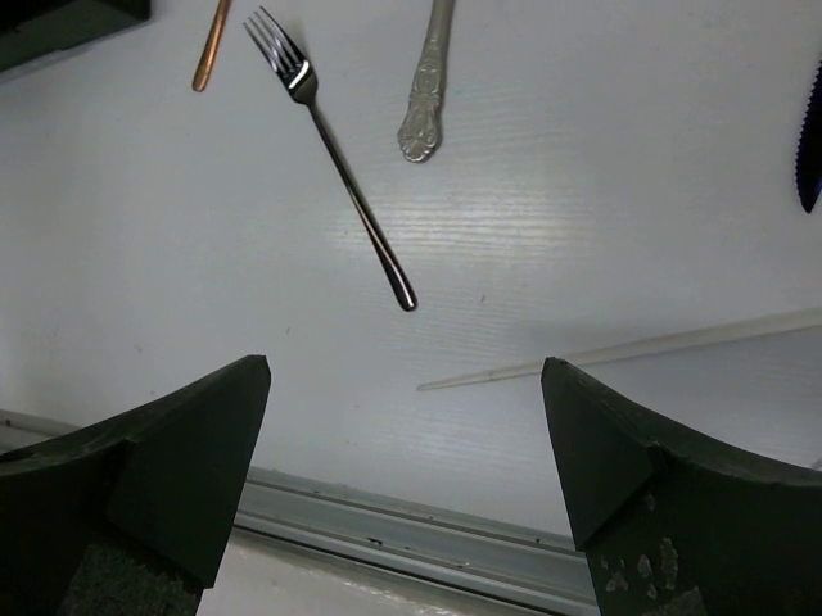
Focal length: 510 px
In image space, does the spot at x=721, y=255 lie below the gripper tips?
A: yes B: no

B

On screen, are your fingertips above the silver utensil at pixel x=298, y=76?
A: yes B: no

B

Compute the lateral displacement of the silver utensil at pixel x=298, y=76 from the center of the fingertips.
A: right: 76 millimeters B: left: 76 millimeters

B

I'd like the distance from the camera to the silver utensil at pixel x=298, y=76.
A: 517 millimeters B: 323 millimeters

B

